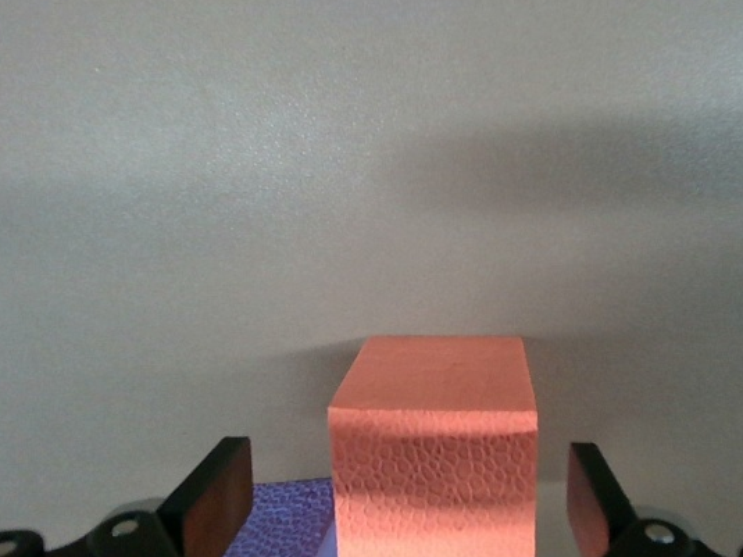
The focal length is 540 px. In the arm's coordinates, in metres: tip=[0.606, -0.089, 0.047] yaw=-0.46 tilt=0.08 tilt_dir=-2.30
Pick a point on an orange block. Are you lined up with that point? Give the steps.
Orange block: pixel (436, 475)
Going straight down, the gripper lands at: (410, 469)
Offset right in the picture ≈ 0.009 m
Offset up in the picture ≈ 0.001 m
Picture right, in the arm's axes = (cos(yaw), sin(yaw)) = (cos(-0.46), sin(-0.46)) = (0.896, -0.444)
Picture up, in the arm's axes = (-sin(yaw), cos(yaw)) = (0.444, 0.896)
Move = offset right × picture right + offset up × picture up = 0.009 × (0.896, -0.444) + 0.001 × (0.444, 0.896) = (0.009, -0.003) m
Goal = tip + move = (0.606, -0.089) + (0.009, -0.003) = (0.615, -0.092) m
Distance to move = √(0.009² + (-0.003)²) = 0.009 m
Lined up (within 0.02 m)? 0.009 < 0.02, so yes
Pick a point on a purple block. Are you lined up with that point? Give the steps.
Purple block: pixel (275, 531)
Going straight down, the gripper lands at: (410, 469)
Offset right in the picture ≈ -0.054 m
Offset up in the picture ≈ -0.041 m
Picture right, in the arm's axes = (cos(yaw), sin(yaw)) = (cos(-0.46), sin(-0.46)) = (0.896, -0.444)
Picture up, in the arm's axes = (-sin(yaw), cos(yaw)) = (0.444, 0.896)
Move = offset right × picture right + offset up × picture up = -0.054 × (0.896, -0.444) + (-0.041) × (0.444, 0.896) = (-0.067, -0.013) m
Goal = tip + move = (0.606, -0.089) + (-0.067, -0.013) = (0.539, -0.102) m
Distance to move = √((-0.067)² + (-0.013)²) = 0.068 m
Lined up (within 0.02 m)? 0.068 ≥ 0.02, so no
